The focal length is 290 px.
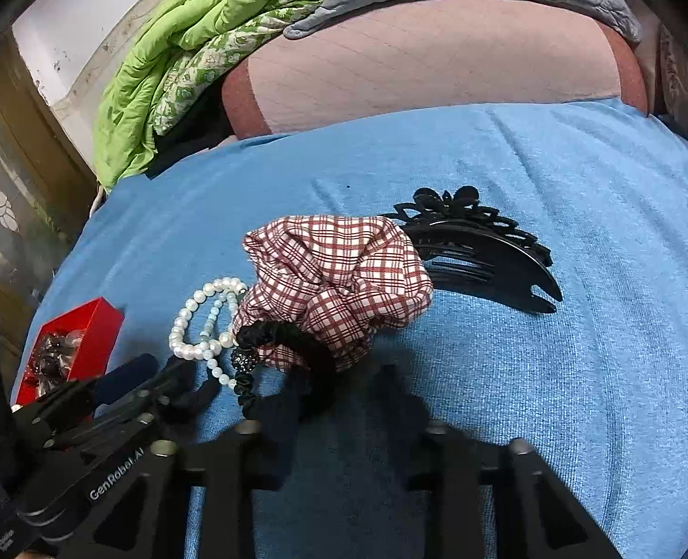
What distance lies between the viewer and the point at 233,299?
0.589 feet

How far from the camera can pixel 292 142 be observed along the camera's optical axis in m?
0.365

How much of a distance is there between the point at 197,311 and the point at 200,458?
147 mm

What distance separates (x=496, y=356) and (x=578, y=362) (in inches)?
1.68

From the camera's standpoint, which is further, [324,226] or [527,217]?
[527,217]

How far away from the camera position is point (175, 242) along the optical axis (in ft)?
0.921

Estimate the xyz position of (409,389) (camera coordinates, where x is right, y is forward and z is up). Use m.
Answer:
(0.029, 0.115, -0.048)

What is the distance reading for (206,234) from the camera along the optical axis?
26.3 cm

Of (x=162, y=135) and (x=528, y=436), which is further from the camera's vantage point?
(x=162, y=135)

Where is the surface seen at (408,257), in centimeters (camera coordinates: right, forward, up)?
(2.6, 11.0, 0.9)

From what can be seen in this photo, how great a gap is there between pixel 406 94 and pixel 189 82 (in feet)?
1.275

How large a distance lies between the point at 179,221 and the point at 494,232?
34.5 cm

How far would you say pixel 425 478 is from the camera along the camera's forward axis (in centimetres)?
6.0

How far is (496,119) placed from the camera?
0.249 meters

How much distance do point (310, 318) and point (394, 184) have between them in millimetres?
146

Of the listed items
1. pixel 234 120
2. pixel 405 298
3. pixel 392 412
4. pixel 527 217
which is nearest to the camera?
pixel 392 412

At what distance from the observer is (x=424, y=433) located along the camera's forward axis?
0.235 feet

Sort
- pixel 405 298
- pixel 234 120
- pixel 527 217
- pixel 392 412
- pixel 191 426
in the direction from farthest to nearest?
pixel 234 120 → pixel 527 217 → pixel 191 426 → pixel 405 298 → pixel 392 412

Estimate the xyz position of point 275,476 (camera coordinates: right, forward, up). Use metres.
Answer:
(-0.018, 0.061, -0.052)

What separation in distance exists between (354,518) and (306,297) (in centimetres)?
9.4

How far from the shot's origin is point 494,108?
0.899 ft

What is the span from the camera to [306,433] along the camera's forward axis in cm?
11.5

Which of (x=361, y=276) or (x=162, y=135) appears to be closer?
(x=361, y=276)
